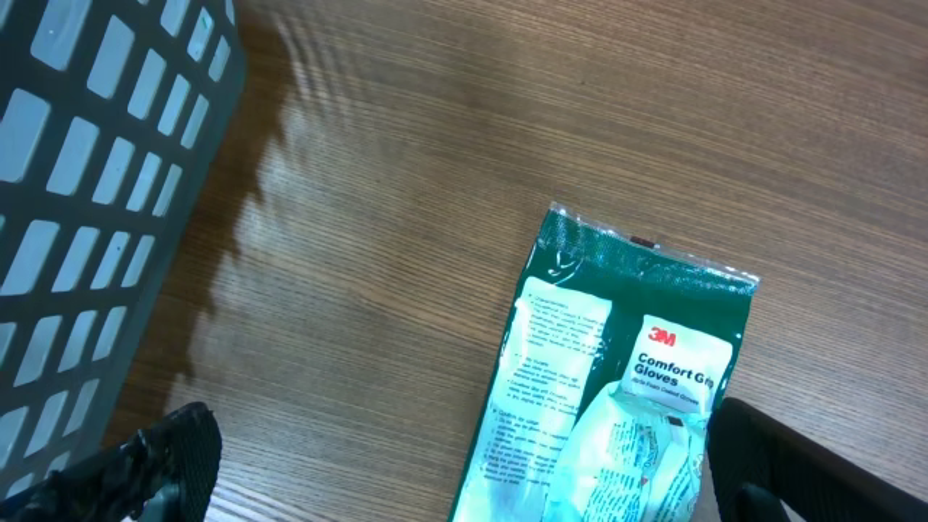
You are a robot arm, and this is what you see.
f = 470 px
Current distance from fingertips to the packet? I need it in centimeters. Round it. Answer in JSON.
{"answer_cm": 20}

